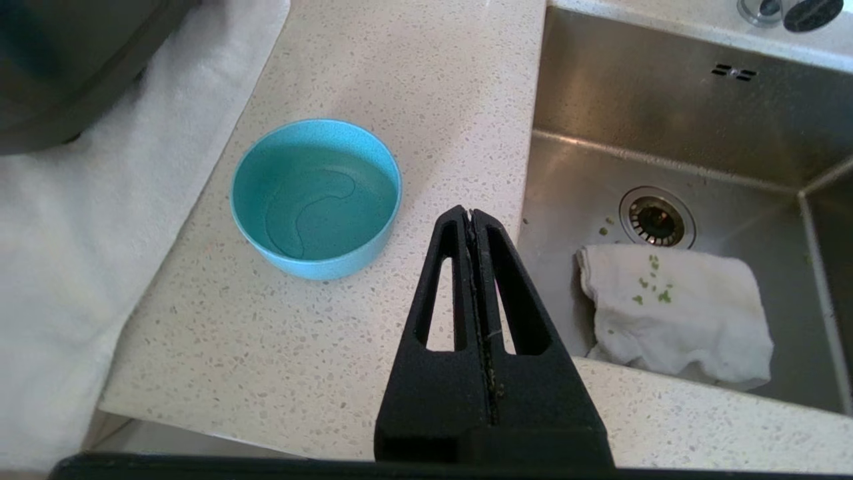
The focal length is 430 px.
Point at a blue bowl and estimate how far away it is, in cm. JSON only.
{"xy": [316, 197], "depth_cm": 33.9}
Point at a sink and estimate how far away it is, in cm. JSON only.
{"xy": [666, 120], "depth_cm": 62.7}
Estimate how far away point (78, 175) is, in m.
0.328
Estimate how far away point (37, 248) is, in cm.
30.6
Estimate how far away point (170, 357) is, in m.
0.286
